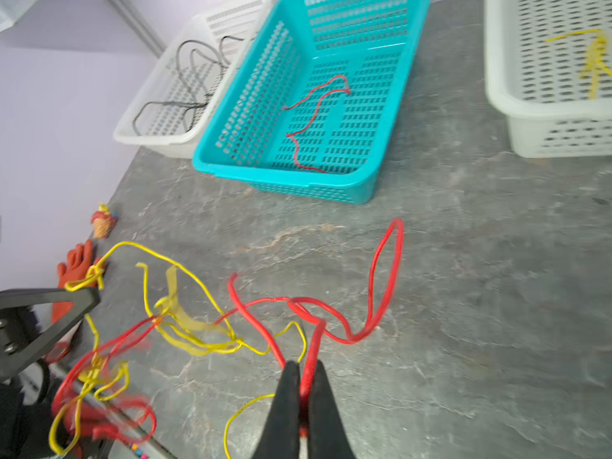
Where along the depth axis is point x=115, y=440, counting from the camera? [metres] 0.367 metres
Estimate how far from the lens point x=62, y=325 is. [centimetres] 23.9 centimetres
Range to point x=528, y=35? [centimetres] 34.4 centimetres
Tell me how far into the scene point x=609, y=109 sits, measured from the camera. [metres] 0.185 metres
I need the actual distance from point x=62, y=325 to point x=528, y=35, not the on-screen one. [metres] 0.601 metres
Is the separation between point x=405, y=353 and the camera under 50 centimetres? Yes
